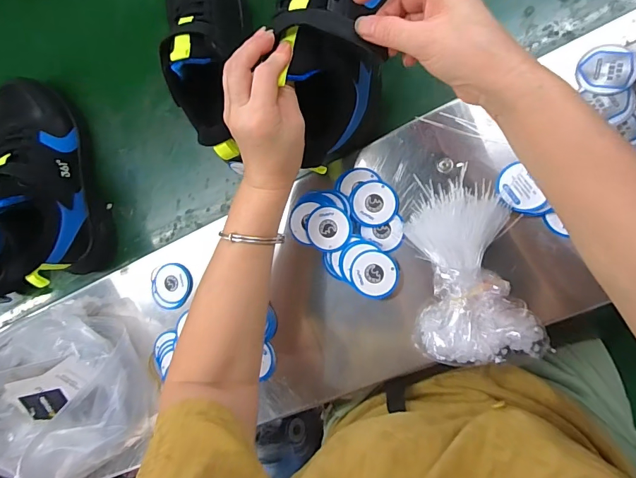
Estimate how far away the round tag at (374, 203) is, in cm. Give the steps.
Endpoints: (350, 203), (398, 203)
Real size: about 5.3 cm
Apparent size = 398 - 350 = 48 px
Focal length: about 400 px
Depth = focal length * real size / apparent size = 400 * 5.3 / 48 = 44.2 cm
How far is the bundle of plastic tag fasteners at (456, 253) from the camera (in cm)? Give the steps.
Endpoints: (459, 180), (459, 365)
Real size: about 18.1 cm
Apparent size = 365 - 180 = 185 px
Depth = focal length * real size / apparent size = 400 * 18.1 / 185 = 39.1 cm
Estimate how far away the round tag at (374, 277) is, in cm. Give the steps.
Endpoints: (349, 274), (399, 275)
Real size: about 5.2 cm
Apparent size = sqrt((399 - 349)^2 + (275 - 274)^2) = 50 px
Depth = focal length * real size / apparent size = 400 * 5.2 / 50 = 41.6 cm
